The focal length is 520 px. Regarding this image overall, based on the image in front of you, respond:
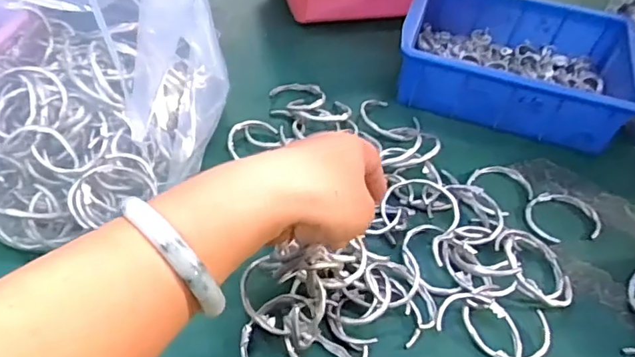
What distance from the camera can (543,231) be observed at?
491mm

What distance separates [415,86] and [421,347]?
0.288m

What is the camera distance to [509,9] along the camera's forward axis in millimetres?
650

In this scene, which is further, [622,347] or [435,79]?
[435,79]

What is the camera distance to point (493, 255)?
45.2 cm

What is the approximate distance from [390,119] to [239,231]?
15.19 inches

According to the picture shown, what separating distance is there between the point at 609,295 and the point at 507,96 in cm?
21.1

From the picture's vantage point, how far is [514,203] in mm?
514

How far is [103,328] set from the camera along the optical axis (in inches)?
7.56

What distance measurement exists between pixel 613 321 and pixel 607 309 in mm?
11

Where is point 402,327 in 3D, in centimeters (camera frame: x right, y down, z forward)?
(6.6, 11.7, 41.0)

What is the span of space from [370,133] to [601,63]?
0.941ft

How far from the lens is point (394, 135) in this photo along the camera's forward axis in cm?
54.5

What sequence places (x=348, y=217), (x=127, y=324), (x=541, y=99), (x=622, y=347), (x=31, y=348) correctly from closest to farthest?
(x=31, y=348), (x=127, y=324), (x=348, y=217), (x=622, y=347), (x=541, y=99)

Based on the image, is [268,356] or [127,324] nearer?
[127,324]

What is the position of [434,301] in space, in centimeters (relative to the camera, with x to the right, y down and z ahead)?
(9.4, 10.0, 42.3)

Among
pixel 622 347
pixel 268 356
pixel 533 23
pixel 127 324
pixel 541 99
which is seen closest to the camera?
pixel 127 324

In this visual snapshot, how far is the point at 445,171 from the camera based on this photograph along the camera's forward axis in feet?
1.735

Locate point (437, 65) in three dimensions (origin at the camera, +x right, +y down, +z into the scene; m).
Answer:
(0.118, -0.113, 0.541)

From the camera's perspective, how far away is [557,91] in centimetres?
52.3

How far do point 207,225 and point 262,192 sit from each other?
31 mm

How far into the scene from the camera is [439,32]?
68.4 centimetres

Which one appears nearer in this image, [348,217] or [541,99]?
[348,217]
